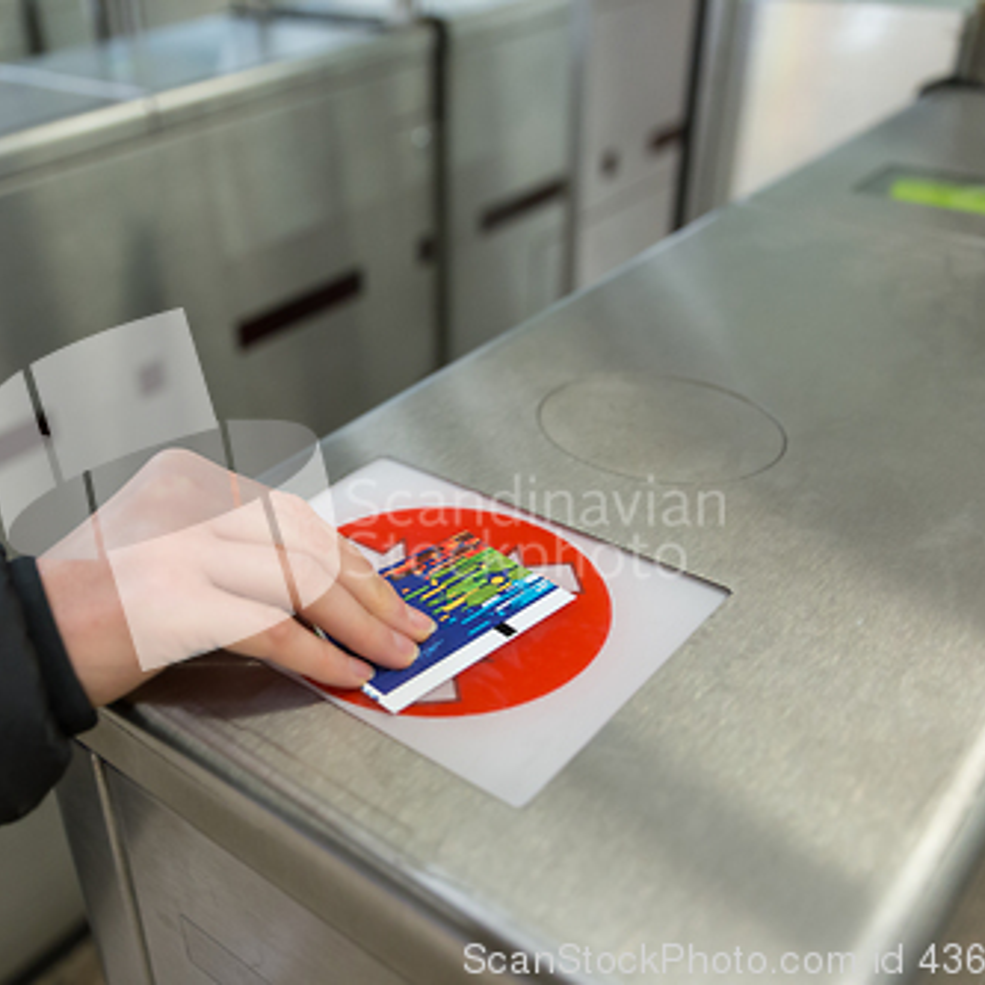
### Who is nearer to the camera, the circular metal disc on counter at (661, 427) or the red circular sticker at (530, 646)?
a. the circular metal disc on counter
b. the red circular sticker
b

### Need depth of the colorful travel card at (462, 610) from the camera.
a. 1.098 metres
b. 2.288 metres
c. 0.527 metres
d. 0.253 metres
c

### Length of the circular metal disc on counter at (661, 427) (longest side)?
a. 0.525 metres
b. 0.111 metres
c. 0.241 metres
b

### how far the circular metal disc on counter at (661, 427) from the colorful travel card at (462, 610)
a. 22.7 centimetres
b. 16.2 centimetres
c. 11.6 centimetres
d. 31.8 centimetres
b

